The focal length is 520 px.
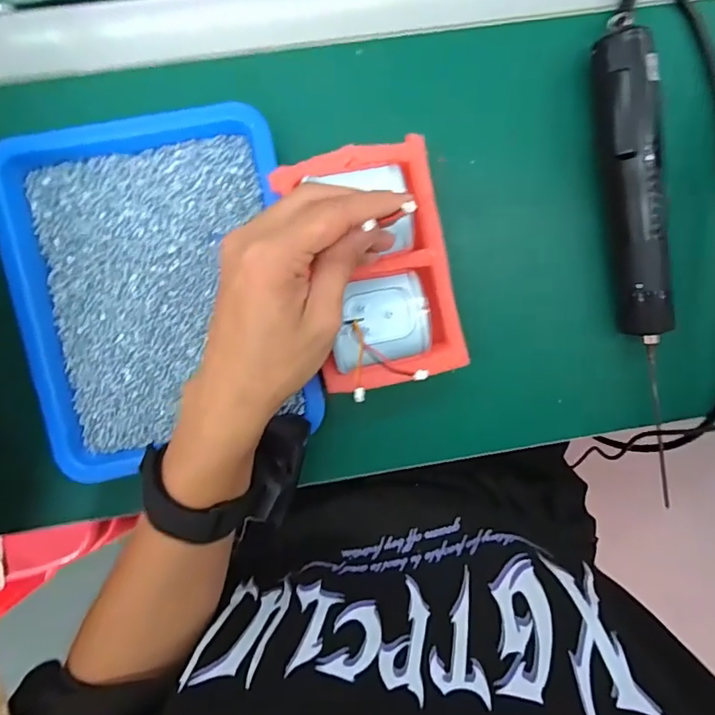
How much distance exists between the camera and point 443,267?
322 mm

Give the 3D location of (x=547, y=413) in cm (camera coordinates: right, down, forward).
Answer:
(14.0, 4.0, 38.1)

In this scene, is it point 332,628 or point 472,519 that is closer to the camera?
point 332,628

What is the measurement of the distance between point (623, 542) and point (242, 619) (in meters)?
0.574

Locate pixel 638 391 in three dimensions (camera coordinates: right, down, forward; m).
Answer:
(0.200, 0.023, 0.365)

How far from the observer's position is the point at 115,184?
342mm

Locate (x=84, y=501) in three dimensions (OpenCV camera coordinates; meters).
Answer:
(-0.190, 0.099, 0.386)

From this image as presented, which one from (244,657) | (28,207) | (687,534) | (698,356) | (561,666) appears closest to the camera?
(561,666)

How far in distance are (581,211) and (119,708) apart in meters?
0.399

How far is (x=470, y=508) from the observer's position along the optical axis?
412 mm

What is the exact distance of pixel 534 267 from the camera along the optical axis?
1.221ft

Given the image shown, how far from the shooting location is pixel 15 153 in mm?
328

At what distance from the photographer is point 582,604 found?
0.903 feet

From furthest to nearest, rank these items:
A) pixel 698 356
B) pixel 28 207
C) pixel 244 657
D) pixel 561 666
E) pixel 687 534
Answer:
pixel 687 534, pixel 698 356, pixel 28 207, pixel 244 657, pixel 561 666

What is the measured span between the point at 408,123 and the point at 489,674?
0.350 m

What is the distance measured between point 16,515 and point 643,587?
2.327 feet

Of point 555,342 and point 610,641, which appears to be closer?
point 610,641

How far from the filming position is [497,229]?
0.378 meters

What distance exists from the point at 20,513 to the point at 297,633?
0.203 metres

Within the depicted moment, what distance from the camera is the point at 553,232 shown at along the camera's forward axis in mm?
366

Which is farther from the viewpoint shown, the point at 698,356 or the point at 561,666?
the point at 698,356

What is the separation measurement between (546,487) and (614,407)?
0.386 feet

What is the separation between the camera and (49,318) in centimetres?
34.8
